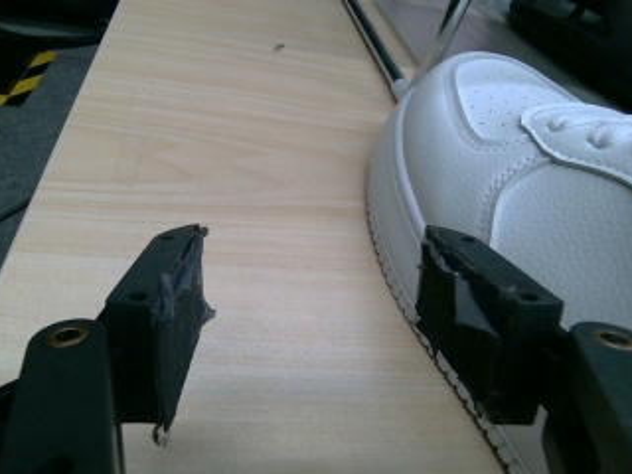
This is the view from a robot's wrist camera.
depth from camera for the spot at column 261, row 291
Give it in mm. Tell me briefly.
The distance from the camera to the spot at column 261, row 291 is 155 millimetres.
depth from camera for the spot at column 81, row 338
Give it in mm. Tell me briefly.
The distance from the camera to the spot at column 81, row 338 is 63 millimetres.
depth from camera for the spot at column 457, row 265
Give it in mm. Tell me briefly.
The distance from the camera to the spot at column 457, row 265 is 90 millimetres.
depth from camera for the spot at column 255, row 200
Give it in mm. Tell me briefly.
The distance from the camera to the spot at column 255, row 200 is 187 millimetres.
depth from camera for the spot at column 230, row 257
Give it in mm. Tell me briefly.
The distance from the camera to the spot at column 230, row 257 is 162 millimetres.
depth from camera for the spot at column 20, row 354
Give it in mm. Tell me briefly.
The distance from the camera to the spot at column 20, row 354 is 117 millimetres.
